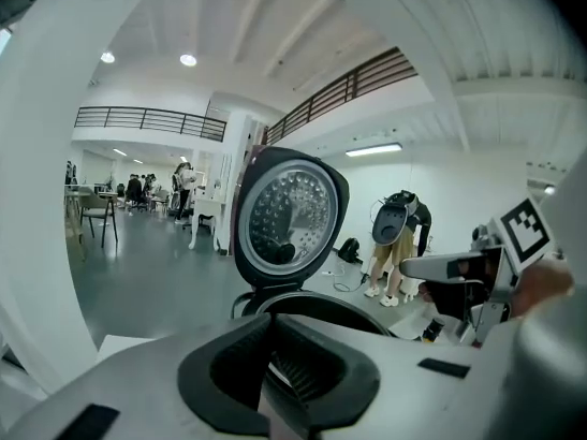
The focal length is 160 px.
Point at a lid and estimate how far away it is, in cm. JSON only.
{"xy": [290, 217], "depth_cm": 30.6}
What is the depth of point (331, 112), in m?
2.475
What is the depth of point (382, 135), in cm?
234.7
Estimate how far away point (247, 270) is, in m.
0.283
